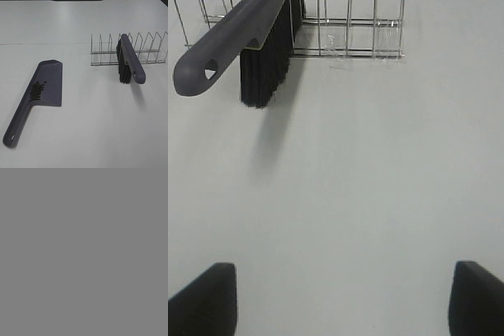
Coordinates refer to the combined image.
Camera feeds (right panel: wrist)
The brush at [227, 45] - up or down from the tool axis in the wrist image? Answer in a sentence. Head up to aim at the brush at [227, 45].
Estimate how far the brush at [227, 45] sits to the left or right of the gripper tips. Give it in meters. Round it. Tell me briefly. 0.09 m to the left, approximately.
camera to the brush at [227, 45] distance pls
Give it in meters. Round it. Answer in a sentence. That's 0.36 m.
